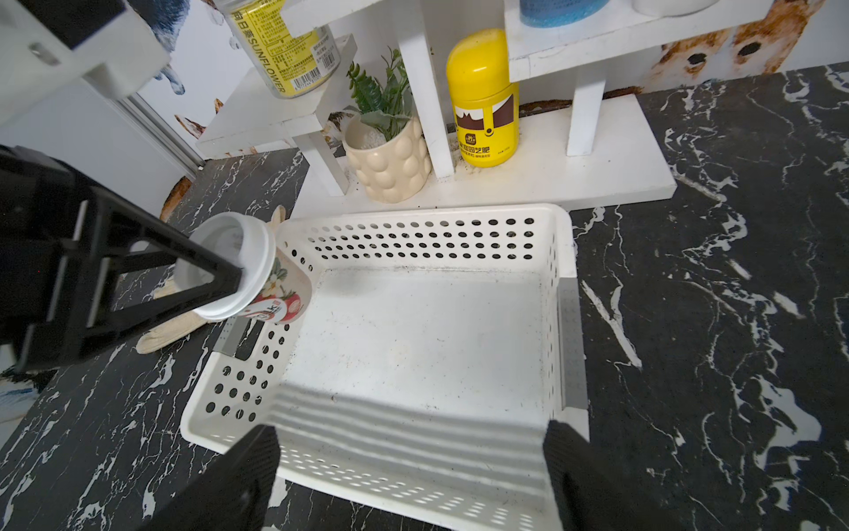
**Question:** Which gripper-frame move puts the fingers right at the yellow bottle?
**Answer:** 7.0 centimetres right, 9.9 centimetres up and 28.1 centimetres forward to reach the yellow bottle.

**Question:** How much space is there between your fingertips and the white perforated basket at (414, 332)?
**Answer:** 21.4 centimetres away.

